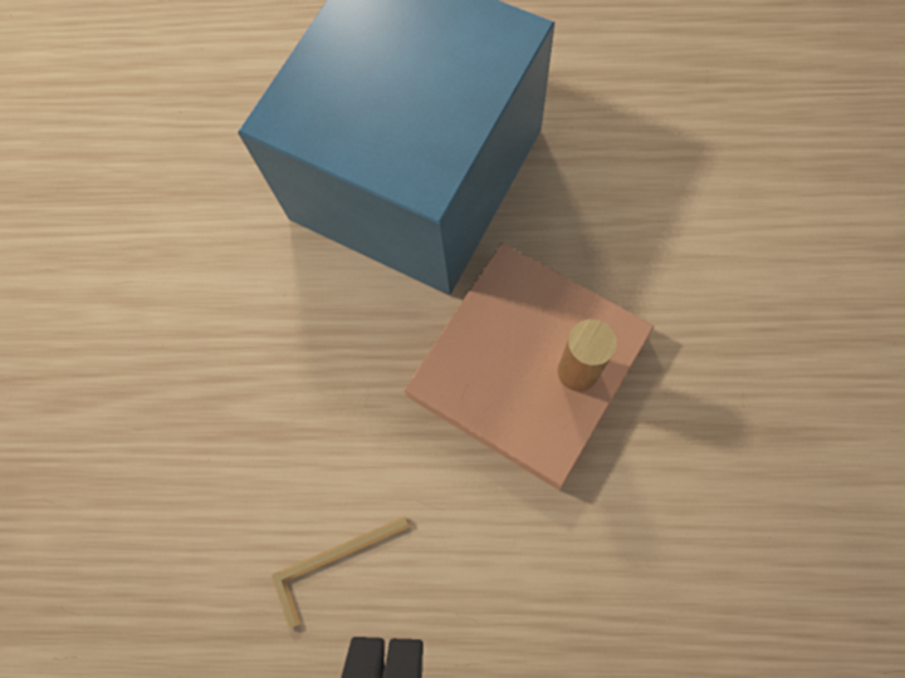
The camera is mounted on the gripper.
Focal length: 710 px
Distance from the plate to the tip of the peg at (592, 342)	0.043 metres
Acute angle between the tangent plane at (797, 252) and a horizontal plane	0°
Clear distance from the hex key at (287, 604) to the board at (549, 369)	0.043 metres
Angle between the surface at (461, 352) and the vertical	90°
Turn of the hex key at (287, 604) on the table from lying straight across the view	23°
